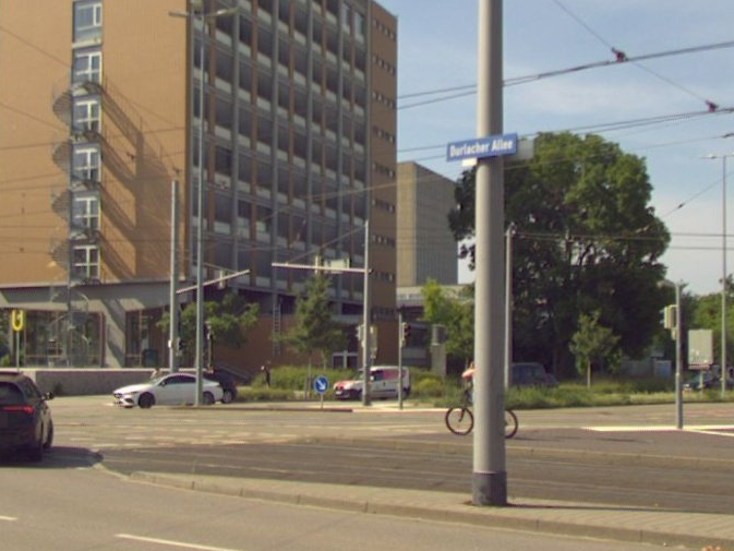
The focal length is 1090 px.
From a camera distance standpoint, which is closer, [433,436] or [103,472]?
[103,472]

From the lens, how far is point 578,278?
3178 inches

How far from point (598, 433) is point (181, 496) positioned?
17160 millimetres

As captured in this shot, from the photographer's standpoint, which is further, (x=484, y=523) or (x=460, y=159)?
(x=460, y=159)

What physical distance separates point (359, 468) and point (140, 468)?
3.69m

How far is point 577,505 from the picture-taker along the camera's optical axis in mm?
12252

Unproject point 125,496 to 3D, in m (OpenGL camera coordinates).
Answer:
(-3.00, -2.67, -13.14)

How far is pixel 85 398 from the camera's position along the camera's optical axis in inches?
2281

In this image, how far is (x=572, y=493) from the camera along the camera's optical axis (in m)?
14.7

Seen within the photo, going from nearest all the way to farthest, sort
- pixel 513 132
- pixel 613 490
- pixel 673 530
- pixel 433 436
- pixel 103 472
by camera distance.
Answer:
pixel 673 530 → pixel 513 132 → pixel 613 490 → pixel 103 472 → pixel 433 436

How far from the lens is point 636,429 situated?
31.9m

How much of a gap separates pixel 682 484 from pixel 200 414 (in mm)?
24601

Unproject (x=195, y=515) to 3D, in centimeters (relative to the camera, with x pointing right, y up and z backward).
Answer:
(-183, -248, -1134)

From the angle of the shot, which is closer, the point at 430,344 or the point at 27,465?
the point at 27,465

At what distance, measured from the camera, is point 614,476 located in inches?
697

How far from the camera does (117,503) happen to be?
12166 mm

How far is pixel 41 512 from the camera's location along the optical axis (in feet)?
37.6

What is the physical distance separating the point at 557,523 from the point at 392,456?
36.7 ft

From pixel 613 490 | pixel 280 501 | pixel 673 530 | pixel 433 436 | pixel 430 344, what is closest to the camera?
pixel 673 530

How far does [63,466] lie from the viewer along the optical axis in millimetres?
18014

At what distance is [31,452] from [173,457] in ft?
13.6

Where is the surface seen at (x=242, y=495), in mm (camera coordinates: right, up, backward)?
(-1514, -2590, -12929)

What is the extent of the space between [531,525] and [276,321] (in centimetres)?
6921
